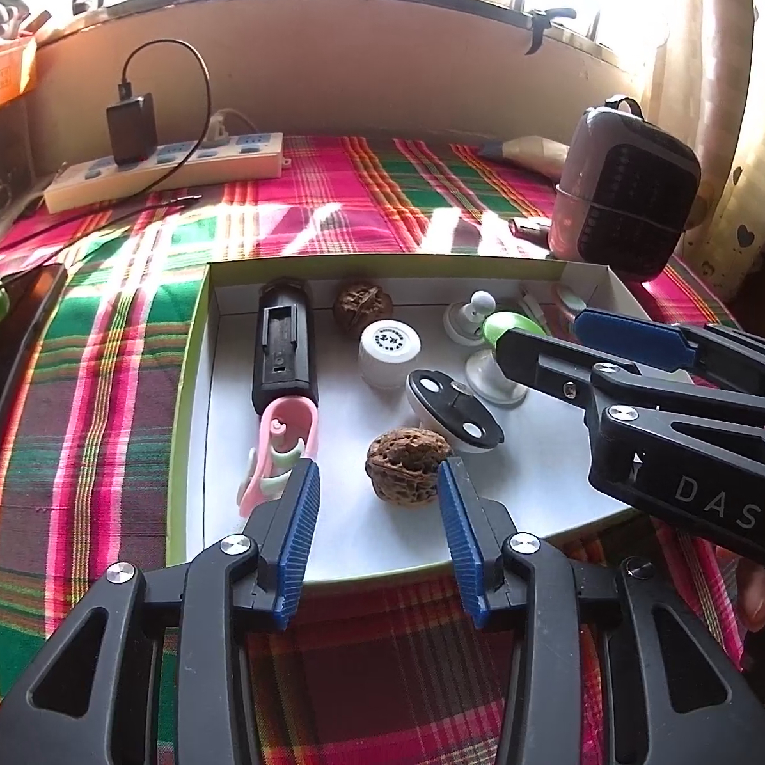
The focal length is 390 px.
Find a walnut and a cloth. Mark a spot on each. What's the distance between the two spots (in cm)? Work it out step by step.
Walnut: pixel (404, 457), depth ≈ 13.0 cm
Cloth: pixel (372, 677), depth ≈ 10.3 cm
Gap in the image plane ≈ 7.4 cm
Depth gap = 13.0 - 10.3 = 2.7 cm
Distance = √(gap in the image plane² + depth gap²) = √(7.4² + 2.7²) = 7.9 cm
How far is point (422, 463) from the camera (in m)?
0.131
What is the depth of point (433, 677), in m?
0.104
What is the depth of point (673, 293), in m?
0.295
